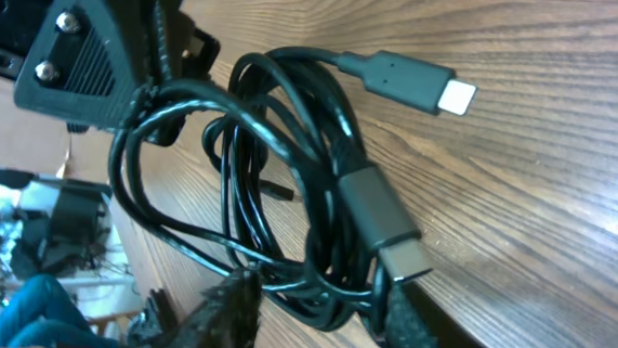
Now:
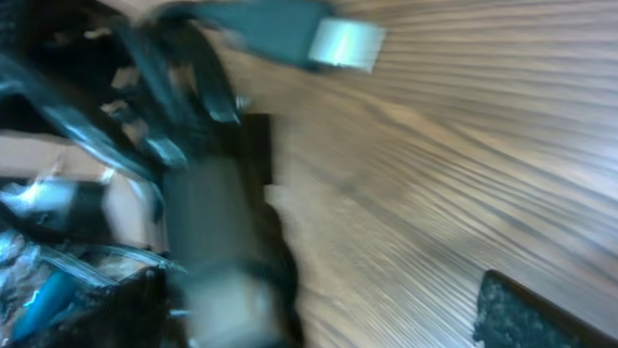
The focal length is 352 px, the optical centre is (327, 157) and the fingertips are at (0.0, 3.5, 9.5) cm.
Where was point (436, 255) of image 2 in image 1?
[450, 274]
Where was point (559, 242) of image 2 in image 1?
[565, 269]
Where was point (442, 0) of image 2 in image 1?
[467, 52]
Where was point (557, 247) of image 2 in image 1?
[564, 273]
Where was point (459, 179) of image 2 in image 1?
[476, 208]
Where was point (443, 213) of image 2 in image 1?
[459, 237]
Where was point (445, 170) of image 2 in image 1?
[463, 199]
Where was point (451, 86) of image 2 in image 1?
[473, 126]
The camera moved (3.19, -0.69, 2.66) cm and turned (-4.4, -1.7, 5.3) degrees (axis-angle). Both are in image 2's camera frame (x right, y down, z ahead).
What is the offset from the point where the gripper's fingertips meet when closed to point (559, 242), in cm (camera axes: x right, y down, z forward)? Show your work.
In image 1: (565, 269)
Lens distortion: small
Corrected for the turn = (565, 269) rotated by (4.4, 1.7, -5.3) degrees = (584, 219)
Shift in x = 584 - 559 = 25 px
Pixels from centre = 584 - 327 = 257 px
Depth = (focal length * move right - pixels from centre * move ahead) / shift = (352 * 3.19 - 257 * 2.66) / 25 = (1122.88 - 683.62) / 25 = 439.26 / 25 = 17.6 cm
Right of the camera = (x - centre x) * depth / focal length = (559 - 327) * 17.6 / 352 = 11.6 cm
Down from the camera = (y - centre y) * depth / focal length = (242 - 157) * 17.6 / 352 = 4.3 cm
From the fingertips = (right, down, depth) - fingertips = (11.6, 4.3, 17.6) - (0.0, 3.5, 9.5) = (11.6, 0.8, 8.1) cm
Between the fingers? no
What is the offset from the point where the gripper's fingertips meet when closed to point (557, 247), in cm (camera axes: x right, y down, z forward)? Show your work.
In image 1: (564, 273)
Lens distortion: small
Corrected for the turn = (564, 273) rotated by (4.4, 1.7, -5.3) degrees = (583, 223)
Shift in x = 583 - 557 = 26 px
Pixels from centre = 583 - 327 = 256 px
Depth = (focal length * move right - pixels from centre * move ahead) / shift = (352 * 3.19 - 256 * 2.66) / 26 = (1122.88 - 680.96) / 26 = 441.92 / 26 = 17.0 cm
Right of the camera: about 11.3 cm
Down from the camera: about 4.4 cm
From the fingertips = (right, down, depth) - fingertips = (11.3, 4.4, 17.0) - (0.0, 3.5, 9.5) = (11.3, 0.9, 7.5) cm
Between the fingers? no
